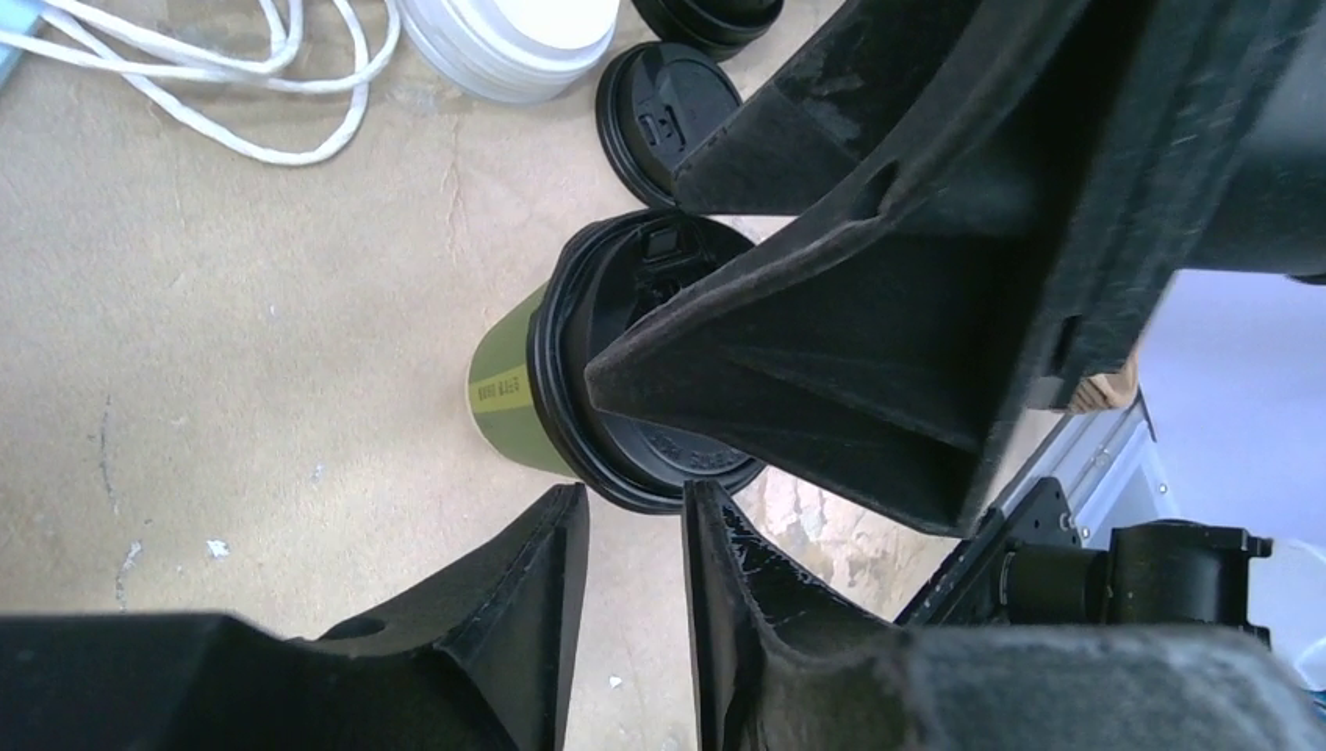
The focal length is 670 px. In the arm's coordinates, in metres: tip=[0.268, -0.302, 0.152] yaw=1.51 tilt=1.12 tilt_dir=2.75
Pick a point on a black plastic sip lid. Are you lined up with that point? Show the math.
Black plastic sip lid: at (670, 97)
Going straight down, the gripper lands at: (449, 501)
Offset right in the picture ≈ 0.087 m
Offset up in the picture ≈ 0.196 m
Picture right, in the arm's axes = (cos(yaw), sin(yaw)) = (cos(1.51), sin(1.51)) = (0.061, 0.998)
Picture up, in the arm's axes = (-sin(yaw), cos(yaw)) = (-0.998, 0.061)
Move = offset right × picture right + offset up × picture up = 0.087 × (0.061, 0.998) + 0.196 × (-0.998, 0.061) = (-0.190, 0.099) m
New position = tip + move = (0.268, -0.302) + (-0.190, 0.099) = (0.078, -0.203) m
Length of the move = √((-0.190)² + 0.099²) = 0.214 m
Lined up (within 0.02 m)? 0.214 ≥ 0.02, so no
